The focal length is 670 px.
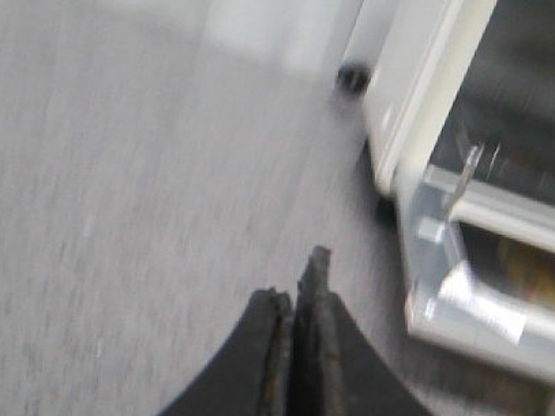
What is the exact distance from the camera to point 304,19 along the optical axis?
744 millimetres

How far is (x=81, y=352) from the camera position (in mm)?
244

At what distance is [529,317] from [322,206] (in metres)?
0.165

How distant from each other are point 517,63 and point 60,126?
416 millimetres

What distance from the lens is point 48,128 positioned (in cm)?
40.7

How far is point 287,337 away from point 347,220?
1.028 feet

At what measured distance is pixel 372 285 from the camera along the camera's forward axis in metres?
0.357

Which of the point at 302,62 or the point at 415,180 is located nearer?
the point at 415,180

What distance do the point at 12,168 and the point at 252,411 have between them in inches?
11.96

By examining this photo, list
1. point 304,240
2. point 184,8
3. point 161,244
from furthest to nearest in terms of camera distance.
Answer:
point 184,8
point 304,240
point 161,244

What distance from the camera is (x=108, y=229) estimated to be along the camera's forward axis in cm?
32.3

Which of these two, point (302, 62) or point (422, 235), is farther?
point (302, 62)

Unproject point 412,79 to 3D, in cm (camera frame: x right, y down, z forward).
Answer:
(8.0, -7.6, 39.3)

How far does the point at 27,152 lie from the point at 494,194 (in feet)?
0.899

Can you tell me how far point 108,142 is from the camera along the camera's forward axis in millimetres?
418

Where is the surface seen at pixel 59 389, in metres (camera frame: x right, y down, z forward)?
(-0.071, 0.059, 0.225)

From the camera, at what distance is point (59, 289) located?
271 millimetres

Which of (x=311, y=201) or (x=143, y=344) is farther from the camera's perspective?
(x=311, y=201)

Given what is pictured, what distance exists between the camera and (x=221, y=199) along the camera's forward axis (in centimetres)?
39.5

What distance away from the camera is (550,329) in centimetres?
29.6

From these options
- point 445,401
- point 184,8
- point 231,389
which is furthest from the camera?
point 184,8

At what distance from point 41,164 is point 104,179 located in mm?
33

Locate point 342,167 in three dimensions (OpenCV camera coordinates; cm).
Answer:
(5.1, -3.2, 51.7)
